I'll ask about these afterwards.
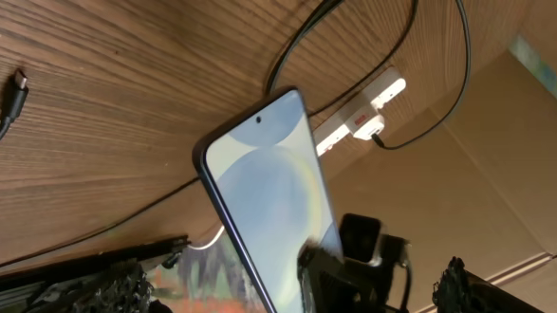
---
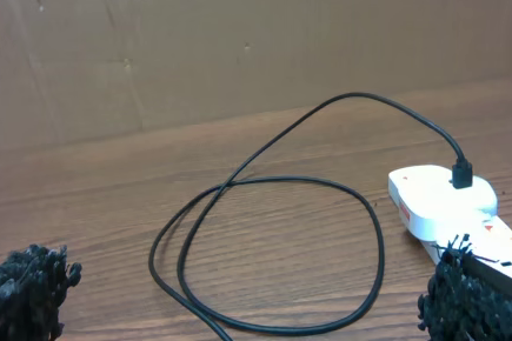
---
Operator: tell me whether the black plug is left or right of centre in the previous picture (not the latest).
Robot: left
